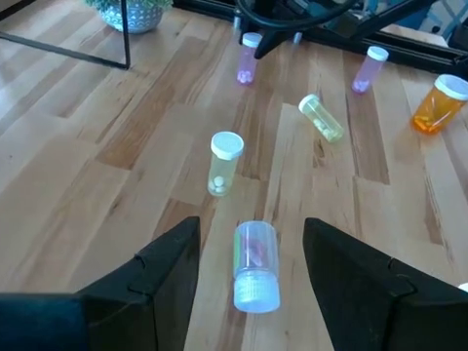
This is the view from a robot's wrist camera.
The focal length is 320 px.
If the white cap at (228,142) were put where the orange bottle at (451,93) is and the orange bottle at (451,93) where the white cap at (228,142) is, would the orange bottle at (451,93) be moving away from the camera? No
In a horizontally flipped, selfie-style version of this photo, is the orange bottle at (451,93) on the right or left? Left
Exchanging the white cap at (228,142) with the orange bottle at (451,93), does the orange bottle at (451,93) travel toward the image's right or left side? Left
